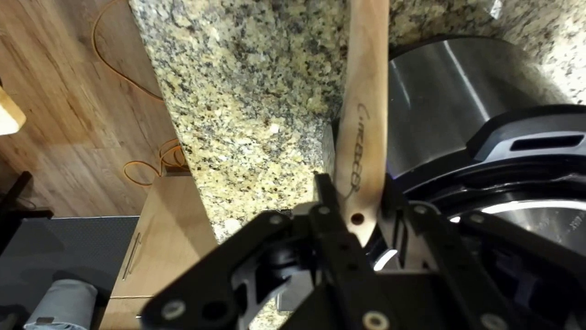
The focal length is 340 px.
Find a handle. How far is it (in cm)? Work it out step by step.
Position in the image: (360, 145)
Opposite edges: (341, 120), (387, 124)
Size in the image = √((387 − 341)² + (124 − 120)²) = 46 px
Real size ≈ 2.0 cm
Depth = focal length × real size / size in the image = 340 × 2.0 / 46 = 14.8 cm
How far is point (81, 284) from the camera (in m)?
2.78
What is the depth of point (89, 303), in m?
2.78
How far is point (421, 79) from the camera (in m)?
0.29
